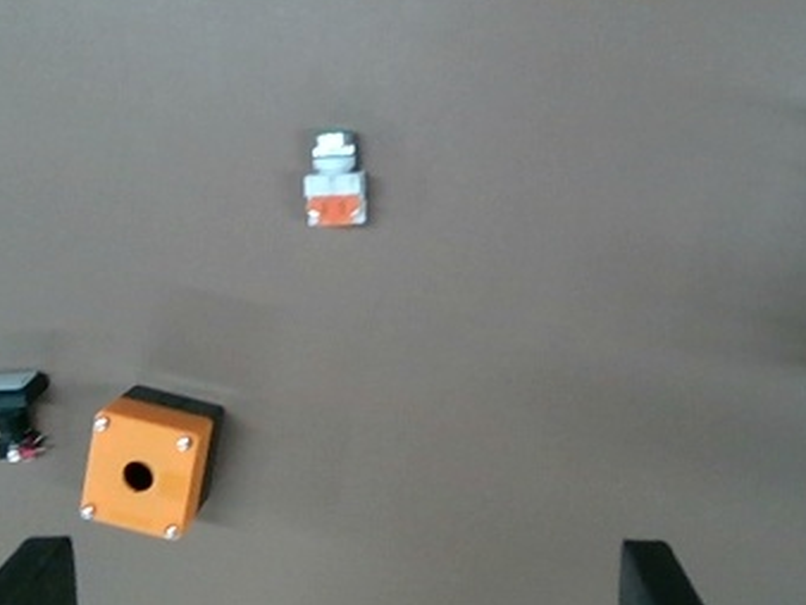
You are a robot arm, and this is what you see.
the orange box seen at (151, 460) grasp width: 81 millimetres
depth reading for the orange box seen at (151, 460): 613 millimetres
